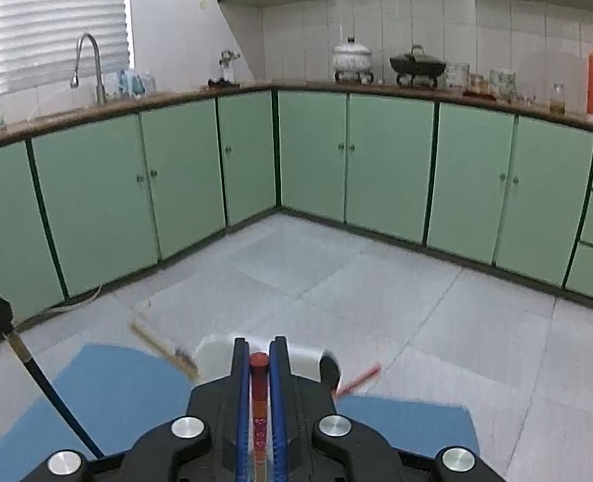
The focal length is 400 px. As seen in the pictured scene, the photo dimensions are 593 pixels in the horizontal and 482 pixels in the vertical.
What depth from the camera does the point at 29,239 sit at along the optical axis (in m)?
1.260

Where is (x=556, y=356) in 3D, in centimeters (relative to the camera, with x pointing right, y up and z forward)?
(97.4, -41.6, 120.2)

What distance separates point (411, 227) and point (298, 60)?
1.464 m

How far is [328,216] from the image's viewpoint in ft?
7.332

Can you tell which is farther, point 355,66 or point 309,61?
point 309,61

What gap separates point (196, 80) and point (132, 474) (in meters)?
2.543

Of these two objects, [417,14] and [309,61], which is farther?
[309,61]

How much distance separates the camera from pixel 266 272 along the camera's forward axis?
1790 mm

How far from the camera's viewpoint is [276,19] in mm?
2554

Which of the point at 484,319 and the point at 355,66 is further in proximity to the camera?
the point at 355,66

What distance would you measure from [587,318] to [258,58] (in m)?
2.605

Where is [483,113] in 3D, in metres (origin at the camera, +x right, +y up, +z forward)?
(0.797, 0.532, 1.494)

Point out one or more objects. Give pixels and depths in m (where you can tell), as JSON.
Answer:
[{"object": "white two-part utensil holder", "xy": [213, 350], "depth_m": 0.402}, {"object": "red-topped chopstick", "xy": [259, 428]}, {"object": "wooden stick", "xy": [161, 347]}]

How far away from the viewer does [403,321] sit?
1.445 metres

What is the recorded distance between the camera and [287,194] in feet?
7.759

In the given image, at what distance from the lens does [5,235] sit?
1.177m

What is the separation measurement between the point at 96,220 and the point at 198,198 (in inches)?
21.46

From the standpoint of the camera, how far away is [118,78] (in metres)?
1.886
